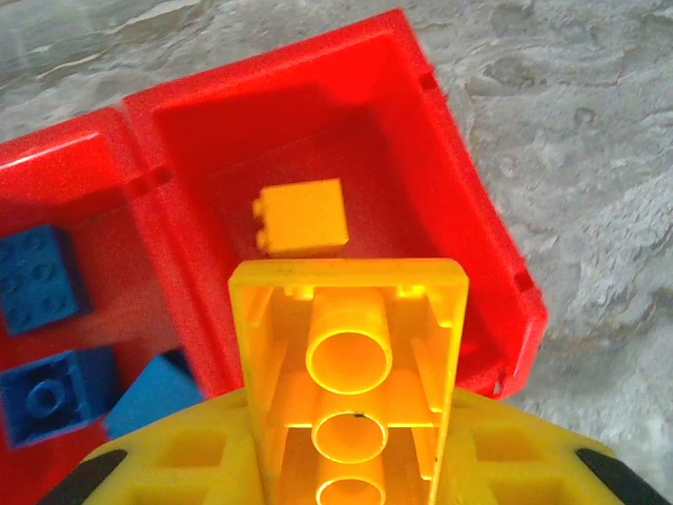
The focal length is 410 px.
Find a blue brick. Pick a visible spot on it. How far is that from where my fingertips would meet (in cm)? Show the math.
Where the fingertips would meet: pixel (347, 408), depth ≈ 9.3 cm
Blue brick: pixel (43, 291), depth ≈ 19.9 cm
Forward = object depth - fingertip depth = 19.9 - 9.3 = 10.6 cm
Right of the fingertips ≈ -14.7 cm
Down from the fingertips ≈ -1.6 cm
Straight-line distance = √(forward² + right² + down²) = √(10.6² + (-14.7)² + (-1.6)²) = 18.2 cm
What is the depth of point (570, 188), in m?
0.251
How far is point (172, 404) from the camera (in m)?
0.185
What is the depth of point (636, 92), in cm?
26.3
